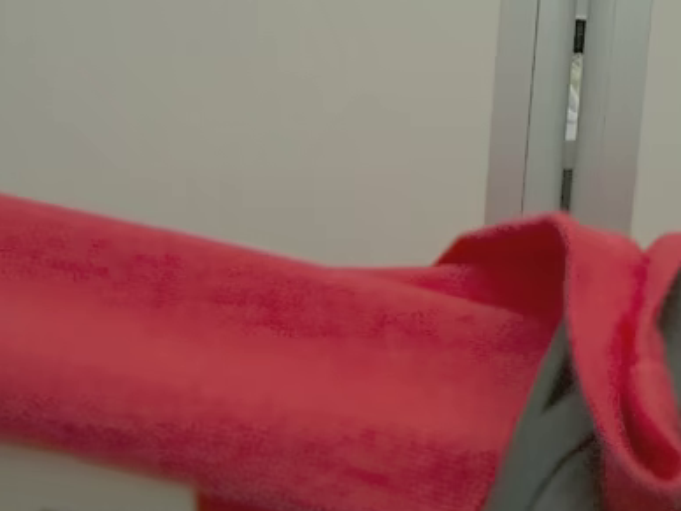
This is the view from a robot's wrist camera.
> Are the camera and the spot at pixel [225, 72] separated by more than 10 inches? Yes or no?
Yes
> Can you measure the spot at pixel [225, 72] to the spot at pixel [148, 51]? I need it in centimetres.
Straight line: 4.2 centimetres.
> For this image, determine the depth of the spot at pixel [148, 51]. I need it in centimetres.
That's 47.3 centimetres.
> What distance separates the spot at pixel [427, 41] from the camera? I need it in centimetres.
About 41.4 centimetres from the camera.
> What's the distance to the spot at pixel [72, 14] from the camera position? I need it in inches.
The depth is 19.2 inches.
